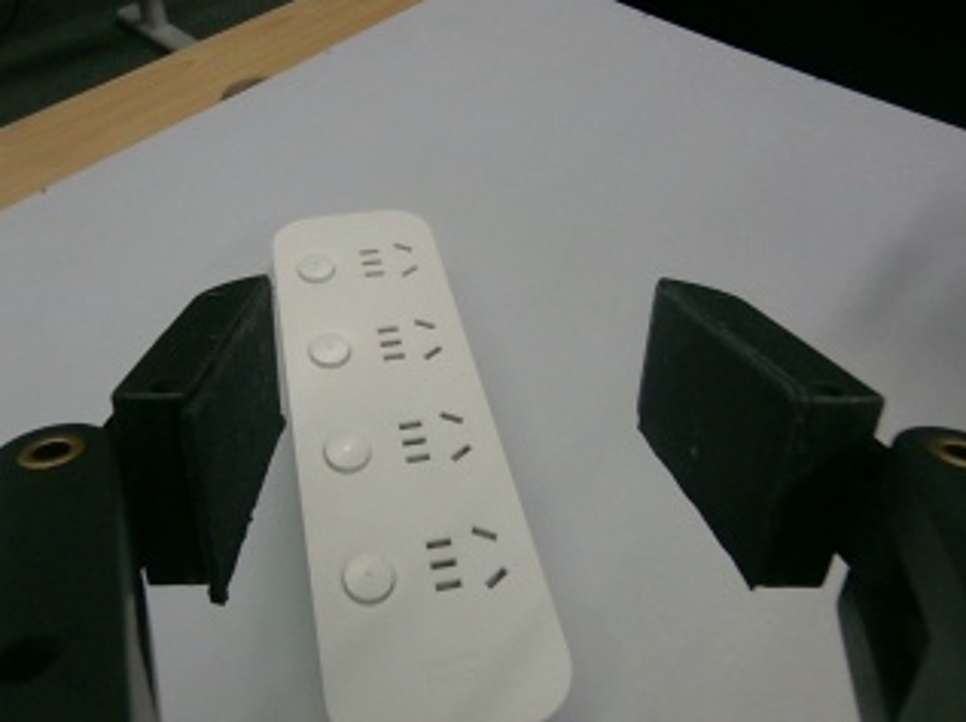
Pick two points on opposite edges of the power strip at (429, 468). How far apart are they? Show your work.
Actual span ≈ 6.6 cm
Edges: (299, 486), (504, 458)
Apparent span = √((504 − 299)² + (486 − 458)²) = 207 px
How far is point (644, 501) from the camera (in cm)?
24.1
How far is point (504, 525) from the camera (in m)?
0.202
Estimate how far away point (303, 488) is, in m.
0.207
